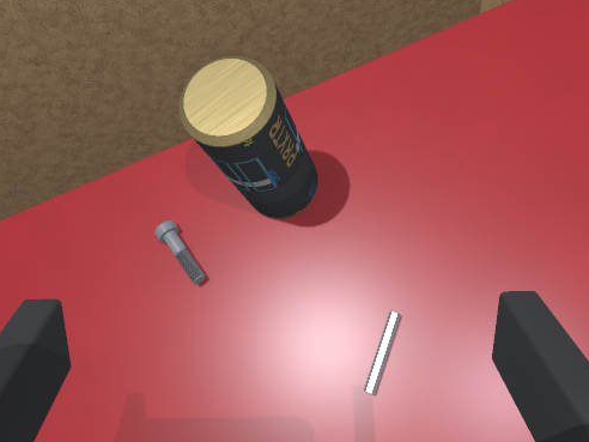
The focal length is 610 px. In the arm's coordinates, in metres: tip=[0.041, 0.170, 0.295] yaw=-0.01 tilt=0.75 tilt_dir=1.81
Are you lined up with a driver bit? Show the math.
Driver bit: at (382, 352)
Where the gripper would land, going straight down: (384, 386)
Gap right in the picture ≈ 0.001 m
Gap up in the picture ≈ 0.020 m
Picture right, in the arm's axes = (cos(yaw), sin(yaw)) = (cos(-0.01), sin(-0.01)) = (1.000, -0.010)
Picture up, in the arm's axes = (-sin(yaw), cos(yaw)) = (0.010, 1.000)
Move = gap right × picture right + gap up × picture up = 0.001 × (1.000, -0.010) + 0.020 × (0.010, 1.000) = (0.001, 0.020) m
Goal = tip + move = (0.041, 0.170) + (0.001, 0.020) = (0.042, 0.190) m
Length of the move = √(0.001² + 0.020²) = 0.02002 m
Lined up (within 0.02 m)? 0.02002 ≥ 0.02, so no
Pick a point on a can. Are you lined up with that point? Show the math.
Can: at (249, 134)
Where the gripper would land, going straight down: (384, 386)
Gap right in the picture ≈ -0.050 m
Gap up in the picture ≈ 0.118 m
Picture right, in the arm's axes = (cos(yaw), sin(yaw)) = (cos(-0.01), sin(-0.01)) = (1.000, -0.010)
Picture up, in the arm's axes = (-sin(yaw), cos(yaw)) = (0.010, 1.000)
Move = gap right × picture right + gap up × picture up = -0.050 × (1.000, -0.010) + 0.118 × (0.010, 1.000) = (-0.049, 0.118) m
Goal = tip + move = (0.041, 0.170) + (-0.049, 0.118) = (-0.008, 0.288) m
Length of the move = √((-0.049)² + 0.118²) = 0.128 m
Lined up (within 0.02 m)? 0.128 ≥ 0.02, so no
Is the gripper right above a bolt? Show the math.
Bolt: at (180, 250)
Where the gripper would land, going straight down: (384, 386)
Gap right in the picture ≈ -0.133 m
Gap up in the picture ≈ 0.093 m
Picture right, in the arm's axes = (cos(yaw), sin(yaw)) = (cos(-0.01), sin(-0.01)) = (1.000, -0.010)
Picture up, in the arm's axes = (-sin(yaw), cos(yaw)) = (0.010, 1.000)
Move = gap right × picture right + gap up × picture up = -0.133 × (1.000, -0.010) + 0.093 × (0.010, 1.000) = (-0.132, 0.094) m
Goal = tip + move = (0.041, 0.170) + (-0.132, 0.094) = (-0.091, 0.264) m
Length of the move = √((-0.132)² + 0.094²) = 0.162 m
Lined up (within 0.02 m)? 0.162 ≥ 0.02, so no
